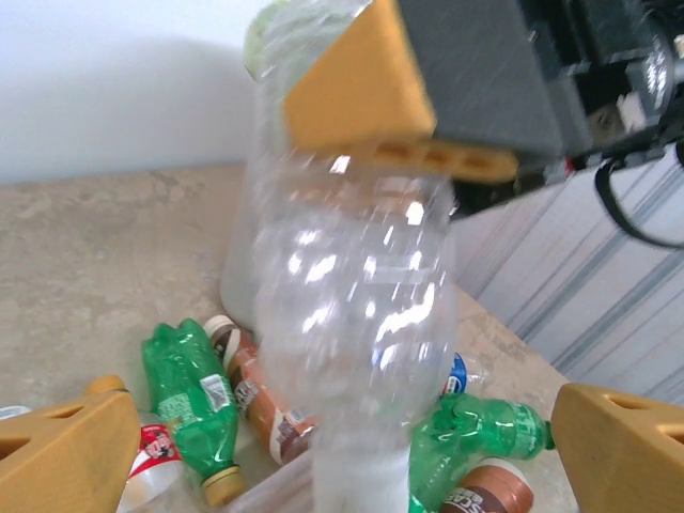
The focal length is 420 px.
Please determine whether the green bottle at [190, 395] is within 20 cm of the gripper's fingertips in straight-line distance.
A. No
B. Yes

A.

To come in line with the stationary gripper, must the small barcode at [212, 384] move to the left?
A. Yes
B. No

B.

